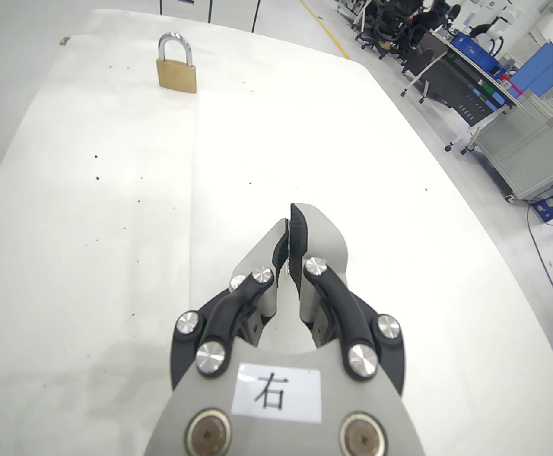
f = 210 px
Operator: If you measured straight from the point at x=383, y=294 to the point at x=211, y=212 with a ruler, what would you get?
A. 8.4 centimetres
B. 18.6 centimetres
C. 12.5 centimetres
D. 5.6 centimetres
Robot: B
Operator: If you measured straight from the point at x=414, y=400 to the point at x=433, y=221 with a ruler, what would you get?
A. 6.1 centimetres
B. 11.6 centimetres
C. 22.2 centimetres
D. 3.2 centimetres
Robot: C
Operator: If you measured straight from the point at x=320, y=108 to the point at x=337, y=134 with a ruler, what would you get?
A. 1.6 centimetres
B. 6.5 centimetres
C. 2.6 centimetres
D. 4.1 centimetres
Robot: B
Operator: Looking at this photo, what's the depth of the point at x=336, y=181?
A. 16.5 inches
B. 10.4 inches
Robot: B
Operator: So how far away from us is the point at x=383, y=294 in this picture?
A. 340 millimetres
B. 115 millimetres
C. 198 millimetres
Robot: C
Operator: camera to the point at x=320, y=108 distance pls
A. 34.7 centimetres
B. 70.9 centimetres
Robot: A
